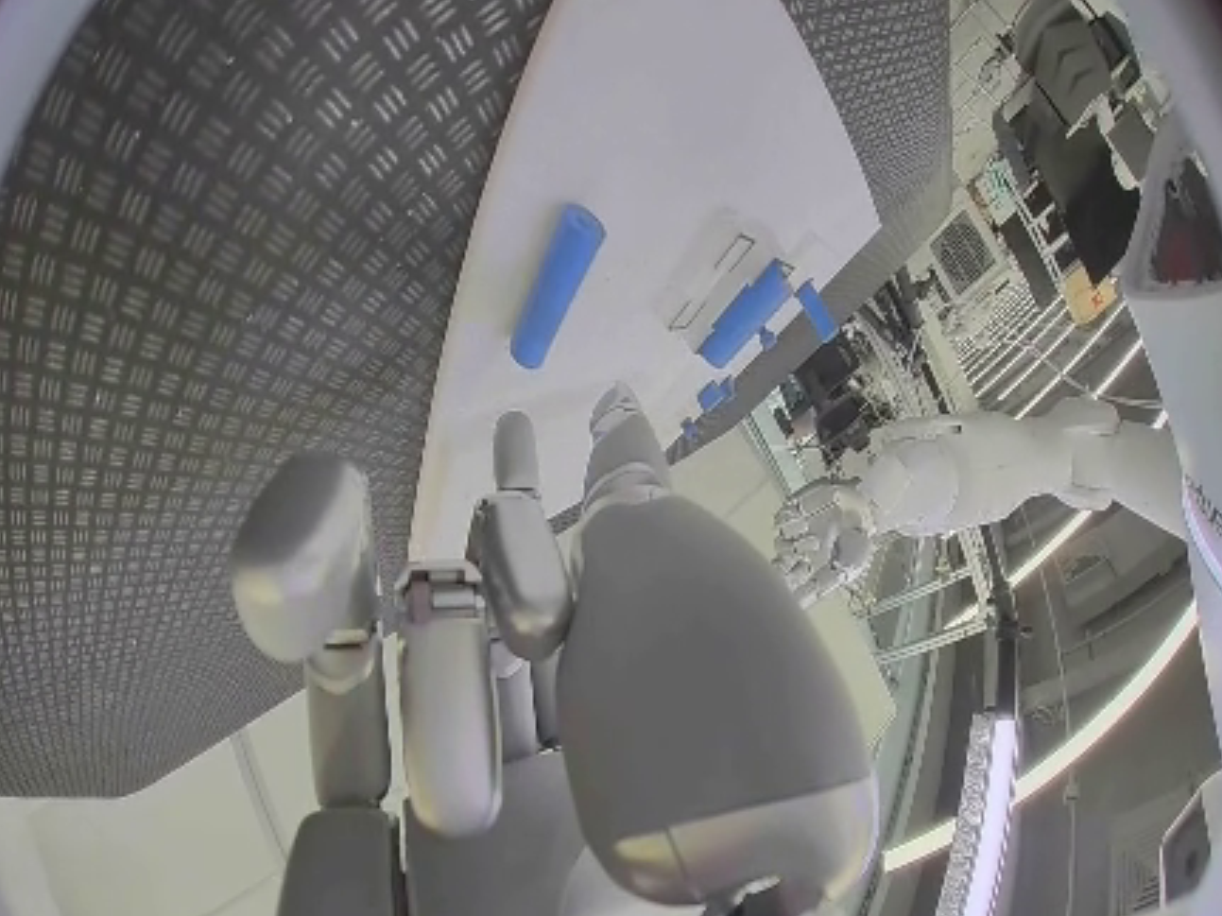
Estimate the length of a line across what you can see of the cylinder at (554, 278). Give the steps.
Physical size ≈ 5.1 cm
Endpoints: (516, 357), (588, 209)
Size in the image = √((588 − 516)² + (357 − 209)²) = 165 px
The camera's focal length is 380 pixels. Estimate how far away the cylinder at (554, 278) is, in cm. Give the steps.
Distance = focal length × physical size / size in the image = 380 × 5.1 / 165 = 11.7 cm
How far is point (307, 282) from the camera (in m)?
0.076
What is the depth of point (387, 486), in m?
0.176
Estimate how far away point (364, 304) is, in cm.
9.4
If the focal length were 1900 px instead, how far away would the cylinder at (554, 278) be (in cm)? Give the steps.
Distance = focal length × physical size / size in the image = 1900 × 5.1 / 165 = 58.7 cm
